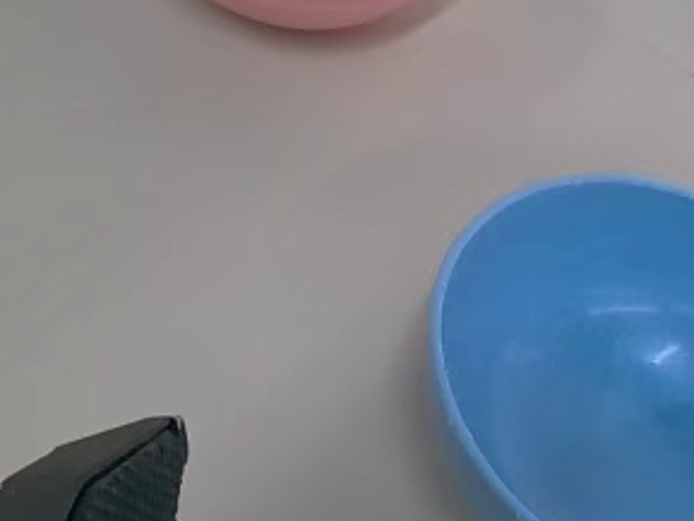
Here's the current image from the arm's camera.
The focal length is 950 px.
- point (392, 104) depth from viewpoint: 14.2 in
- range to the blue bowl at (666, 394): 11.2 in
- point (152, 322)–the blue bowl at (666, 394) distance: 6.2 in
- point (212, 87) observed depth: 13.7 in
